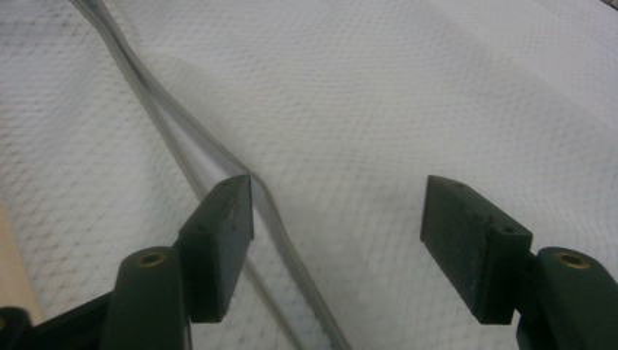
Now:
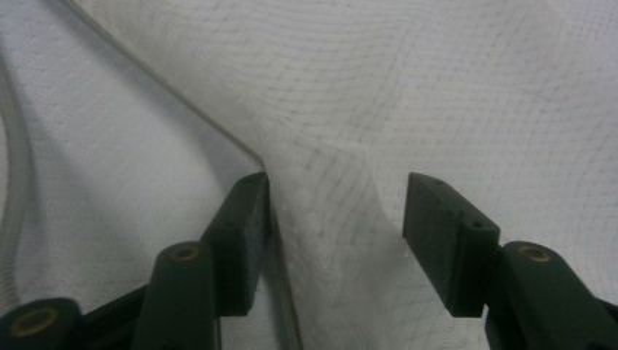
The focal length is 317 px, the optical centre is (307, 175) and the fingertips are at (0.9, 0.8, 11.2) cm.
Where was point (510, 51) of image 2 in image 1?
[462, 70]
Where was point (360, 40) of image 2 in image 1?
[348, 80]
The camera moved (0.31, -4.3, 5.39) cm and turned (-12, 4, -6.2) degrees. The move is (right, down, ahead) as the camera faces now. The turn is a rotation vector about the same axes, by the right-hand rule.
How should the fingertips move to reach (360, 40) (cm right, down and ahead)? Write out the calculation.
Same point in image 1: (348, 80)
Lens distortion: small
Corrected for the turn = (348, 80) rotated by (12, -4, 6.2) degrees = (343, 7)
Parallax in y = 7 - 40 = -33 px
Pixels from centre = 7 - 175 = -168 px
Depth = (focal length * move down - pixels from centre * move ahead) / parallax = (317 * (-4.3) - (-168) * 5.39) / (-33) = (-1363.1 - (-905.52)) / (-33) = -457.58 / (-33) = 13.9 cm
Right of the camera = (x - centre x) * depth / focal length = (360 - 307) * 13.9 / 317 = 2.3 cm
Down from the camera = (y - centre y) * depth / focal length = (40 - 175) * 13.9 / 317 = -5.9 cm
From the fingertips = (right, down, depth) - fingertips = (2.3, -5.9, 13.9) - (0.9, 0.8, 11.2) = (1.4, -6.7, 2.7) cm
Between the fingers? no
